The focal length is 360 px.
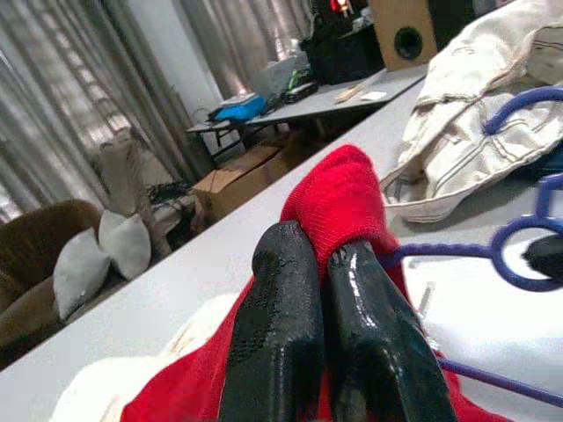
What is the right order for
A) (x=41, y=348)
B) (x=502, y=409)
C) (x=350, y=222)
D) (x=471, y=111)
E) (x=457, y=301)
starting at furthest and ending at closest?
(x=41, y=348)
(x=471, y=111)
(x=457, y=301)
(x=502, y=409)
(x=350, y=222)

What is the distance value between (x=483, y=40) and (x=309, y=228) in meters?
0.65

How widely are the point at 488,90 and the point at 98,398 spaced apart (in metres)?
0.58

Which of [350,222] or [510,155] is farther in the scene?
[510,155]

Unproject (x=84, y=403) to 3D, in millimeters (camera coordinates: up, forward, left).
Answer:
(-198, 370, 213)

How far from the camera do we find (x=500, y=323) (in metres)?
0.30

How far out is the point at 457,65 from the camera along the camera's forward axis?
1.747 feet

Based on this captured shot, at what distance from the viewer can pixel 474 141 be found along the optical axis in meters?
0.43

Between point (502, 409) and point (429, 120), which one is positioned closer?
point (502, 409)

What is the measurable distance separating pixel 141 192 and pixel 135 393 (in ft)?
3.92

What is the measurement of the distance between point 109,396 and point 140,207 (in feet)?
3.85

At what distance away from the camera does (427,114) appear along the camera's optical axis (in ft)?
1.62

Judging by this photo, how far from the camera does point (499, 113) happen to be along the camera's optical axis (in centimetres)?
18.3

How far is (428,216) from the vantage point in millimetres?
432

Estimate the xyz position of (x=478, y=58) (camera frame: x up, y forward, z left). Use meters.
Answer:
(0.233, 0.537, -0.282)

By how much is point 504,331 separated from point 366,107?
944 millimetres

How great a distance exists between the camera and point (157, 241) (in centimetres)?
147.3

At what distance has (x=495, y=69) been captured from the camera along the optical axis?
0.50 m

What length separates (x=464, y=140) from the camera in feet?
1.44

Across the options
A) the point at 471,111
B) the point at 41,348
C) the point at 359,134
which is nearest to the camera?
the point at 471,111

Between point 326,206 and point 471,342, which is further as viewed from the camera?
point 471,342

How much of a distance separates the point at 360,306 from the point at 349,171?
0.131 ft

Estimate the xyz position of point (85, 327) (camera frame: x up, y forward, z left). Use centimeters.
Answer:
(-18.7, 58.4, 33.5)
